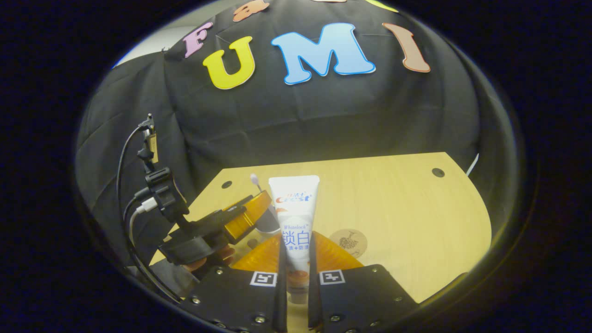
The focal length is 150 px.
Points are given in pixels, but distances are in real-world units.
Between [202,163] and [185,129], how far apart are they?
0.289 meters

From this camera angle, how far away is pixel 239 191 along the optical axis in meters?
0.533

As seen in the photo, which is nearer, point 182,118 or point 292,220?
point 292,220

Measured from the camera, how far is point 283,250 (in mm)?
101

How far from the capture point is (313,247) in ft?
0.341

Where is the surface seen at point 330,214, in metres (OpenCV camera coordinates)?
(0.084, 0.134, 0.338)

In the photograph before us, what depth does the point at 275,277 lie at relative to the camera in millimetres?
59

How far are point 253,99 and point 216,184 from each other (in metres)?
0.475

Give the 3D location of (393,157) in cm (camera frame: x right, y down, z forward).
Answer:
(37.0, -4.2, 47.9)

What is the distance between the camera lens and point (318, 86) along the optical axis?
0.479 meters

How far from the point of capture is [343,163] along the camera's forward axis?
0.545 metres

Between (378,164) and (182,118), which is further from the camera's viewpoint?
(182,118)

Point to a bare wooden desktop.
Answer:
[397,217]

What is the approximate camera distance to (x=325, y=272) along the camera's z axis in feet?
0.204

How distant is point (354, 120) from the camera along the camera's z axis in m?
0.505

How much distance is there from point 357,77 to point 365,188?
43.2 centimetres

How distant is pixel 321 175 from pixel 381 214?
0.261m

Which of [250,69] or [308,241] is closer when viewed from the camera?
[308,241]
